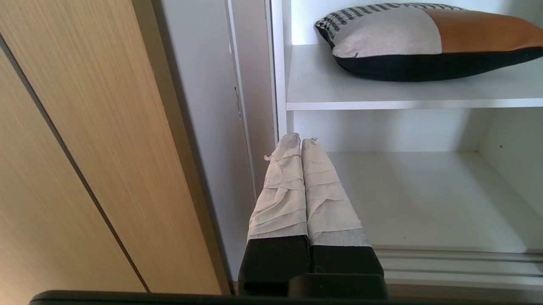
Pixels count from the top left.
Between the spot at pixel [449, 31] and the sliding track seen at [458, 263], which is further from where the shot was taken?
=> the sliding track seen at [458, 263]
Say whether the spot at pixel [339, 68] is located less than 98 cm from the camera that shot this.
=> yes
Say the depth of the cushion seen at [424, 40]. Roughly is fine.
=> 45 cm
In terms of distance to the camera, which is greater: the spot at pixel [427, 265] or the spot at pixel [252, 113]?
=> the spot at pixel [427, 265]
